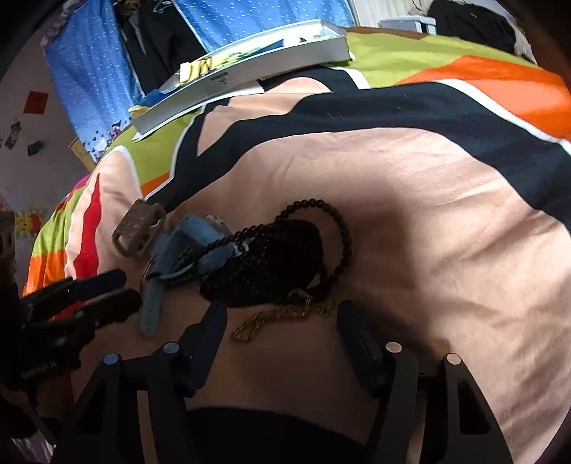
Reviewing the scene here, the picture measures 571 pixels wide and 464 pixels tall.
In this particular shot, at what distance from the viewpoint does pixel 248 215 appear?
179 mm

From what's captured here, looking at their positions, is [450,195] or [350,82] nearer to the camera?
[450,195]

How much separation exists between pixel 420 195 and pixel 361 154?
0.056 m

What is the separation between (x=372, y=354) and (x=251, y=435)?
0.074 meters

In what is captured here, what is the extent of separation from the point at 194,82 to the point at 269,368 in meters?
0.320

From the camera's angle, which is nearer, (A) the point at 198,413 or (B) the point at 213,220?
(A) the point at 198,413

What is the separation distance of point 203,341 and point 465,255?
0.132 m

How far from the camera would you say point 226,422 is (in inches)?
3.32

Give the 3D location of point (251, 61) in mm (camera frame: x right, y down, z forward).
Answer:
(-37, -223, 189)

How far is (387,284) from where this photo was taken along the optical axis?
10.6cm

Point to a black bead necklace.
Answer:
[286,257]

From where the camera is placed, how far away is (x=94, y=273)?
212mm

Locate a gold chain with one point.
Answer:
(278,316)

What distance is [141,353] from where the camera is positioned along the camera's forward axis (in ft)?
0.442

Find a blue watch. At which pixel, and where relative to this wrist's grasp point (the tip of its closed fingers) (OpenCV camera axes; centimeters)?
[200, 243], offset (-6.4, -4.1, 3.3)

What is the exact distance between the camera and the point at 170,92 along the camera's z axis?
0.327 metres

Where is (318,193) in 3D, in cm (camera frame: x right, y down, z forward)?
(2.6, -3.9, 15.1)

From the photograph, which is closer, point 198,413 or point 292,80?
point 198,413

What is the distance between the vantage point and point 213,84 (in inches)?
8.53

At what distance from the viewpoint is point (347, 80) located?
18.4 cm

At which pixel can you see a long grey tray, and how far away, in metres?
(250, 68), 0.199 metres
